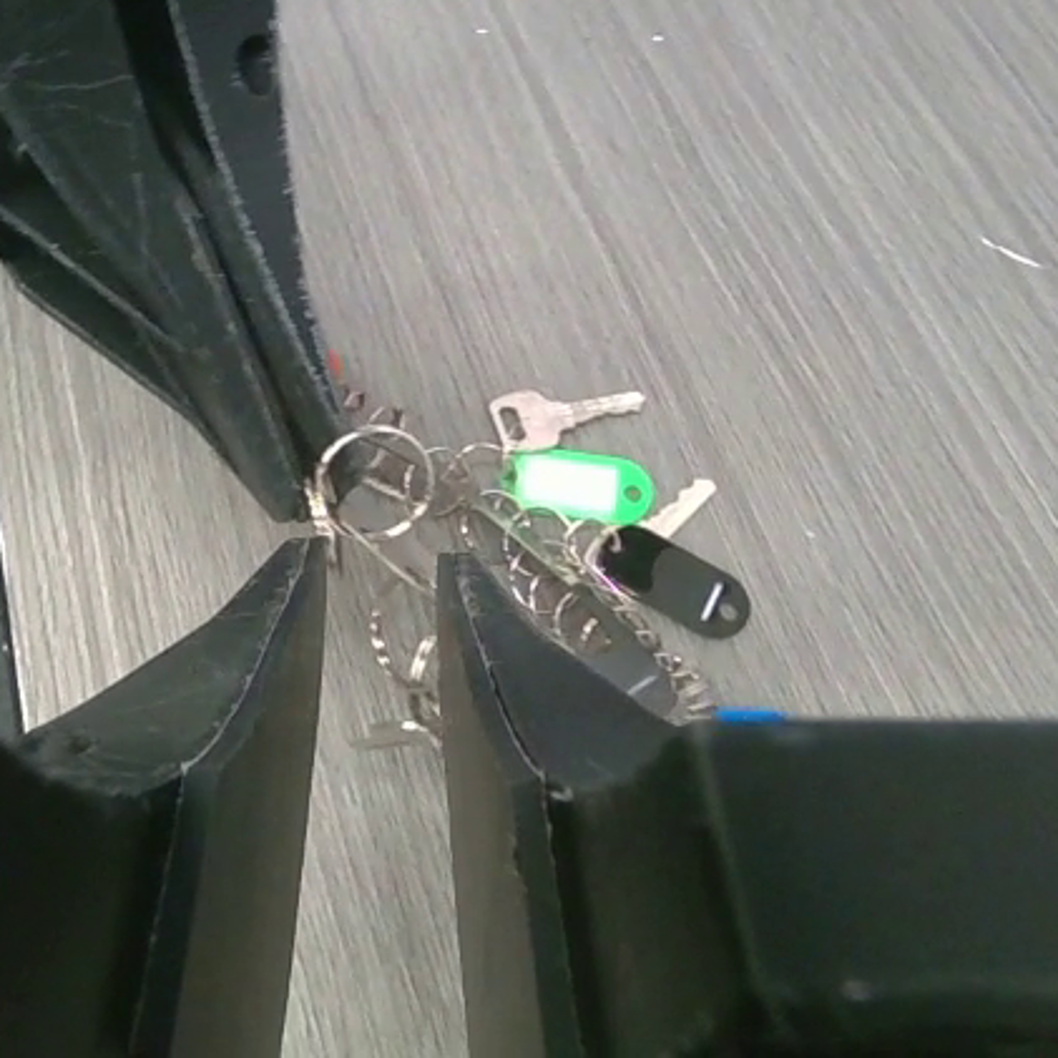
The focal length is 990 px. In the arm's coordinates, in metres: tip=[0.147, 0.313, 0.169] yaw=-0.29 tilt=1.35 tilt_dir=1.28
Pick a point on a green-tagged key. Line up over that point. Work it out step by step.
Green-tagged key: pixel (609, 491)
Spot straight below the gripper: (373, 755)
Offset right in the image ≈ 0.074 m
Offset up in the image ≈ 0.083 m
Image right, in the arm's axes = (cos(yaw), sin(yaw)) = (cos(-0.29), sin(-0.29)) = (0.958, -0.286)
Image up, in the arm's axes = (-sin(yaw), cos(yaw)) = (0.286, 0.958)
Move = offset right × image right + offset up × image up = 0.074 × (0.958, -0.286) + 0.083 × (0.286, 0.958) = (0.095, 0.058) m
New position = tip + move = (0.147, 0.313) + (0.095, 0.058) = (0.242, 0.371) m
Distance to move = √(0.095² + 0.058²) = 0.111 m
Lined up to begin with (within 0.02 m)? 0.111 ≥ 0.02, so no
